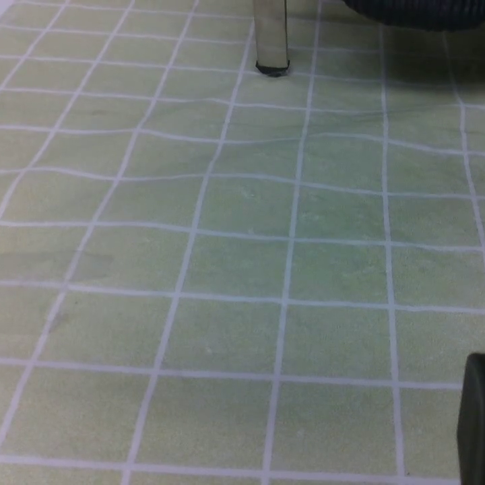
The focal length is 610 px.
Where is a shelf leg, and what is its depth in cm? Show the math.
Location: (270, 34)
Opposite edges: (254, 39), (287, 37)
Size in the image = √((287 − 254)² + (39 − 37)²) = 33 px
Physical size ≈ 2.2 cm
Depth = focal length × physical size / size in the image = 610 × 2.2 / 33 = 40.7 cm
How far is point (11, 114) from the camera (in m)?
0.38
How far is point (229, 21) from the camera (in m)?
0.48
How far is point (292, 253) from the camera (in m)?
0.30
